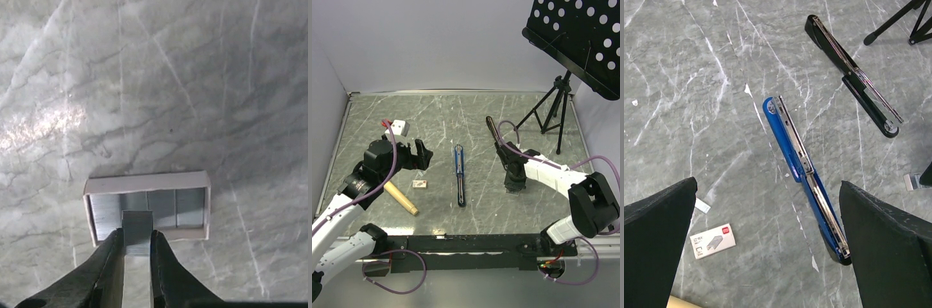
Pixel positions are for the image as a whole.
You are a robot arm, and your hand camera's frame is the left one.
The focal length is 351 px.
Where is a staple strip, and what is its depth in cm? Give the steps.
Location: (137, 222)
Edges: (137, 211), (138, 256)
Size in the image = √((138 − 137)² + (256 − 211)²) = 45 px
True size ≈ 2.0 cm
Depth = focal length × true size ÷ size in the image = 351 × 2.0 ÷ 45 = 15.6 cm
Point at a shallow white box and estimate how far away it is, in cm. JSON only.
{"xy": [147, 177], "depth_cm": 15.6}
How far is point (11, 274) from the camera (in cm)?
19.1
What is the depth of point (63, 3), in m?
0.12
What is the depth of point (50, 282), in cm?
19.5
